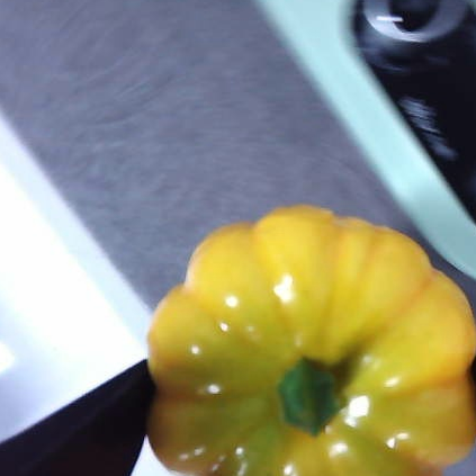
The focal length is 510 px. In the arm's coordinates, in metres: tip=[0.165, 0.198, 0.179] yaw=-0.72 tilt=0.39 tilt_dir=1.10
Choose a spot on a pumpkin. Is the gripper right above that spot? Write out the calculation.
Pumpkin: at (315, 361)
Going straight down, the gripper lands at: (315, 374)
Gap right in the picture ~ 0.002 m
Gap up in the picture ~ 0.008 m
Picture right, in the arm's axes = (cos(yaw), sin(yaw)) = (cos(-0.72), sin(-0.72)) = (0.752, -0.659)
Picture up, in the arm's axes = (-sin(yaw), cos(yaw)) = (0.659, 0.752)
Move = gap right * picture right + gap up * picture up = 0.002 * (0.752, -0.659) + 0.008 * (0.659, 0.752) = (0.007, 0.005) m
Target = tip + move = (0.165, 0.198) + (0.007, 0.005) = (0.172, 0.203) m
Distance to move = sqrt(0.007**2 + 0.005**2) = 0.009 m
Lined up (within 0.02 m)? 0.009 < 0.02, so yes
